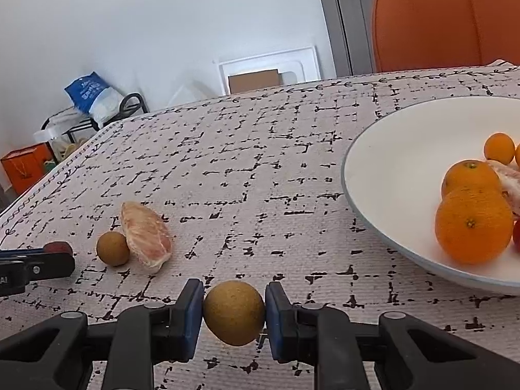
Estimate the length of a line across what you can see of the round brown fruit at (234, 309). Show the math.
True size ≈ 2.2 cm
Edges: (234, 280), (234, 346)
Size in pixels = 346 - 280 = 66 px
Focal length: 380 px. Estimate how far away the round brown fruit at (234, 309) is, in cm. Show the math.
Distance = focal length * true size / size in pixels = 380 * 2.2 / 66 = 12.7 cm
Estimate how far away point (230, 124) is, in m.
0.44
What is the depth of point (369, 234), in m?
0.22
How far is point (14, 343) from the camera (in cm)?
7.1
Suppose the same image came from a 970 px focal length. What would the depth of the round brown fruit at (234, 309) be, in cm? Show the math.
Distance = focal length * true size / size in pixels = 970 * 2.2 / 66 = 32.3 cm
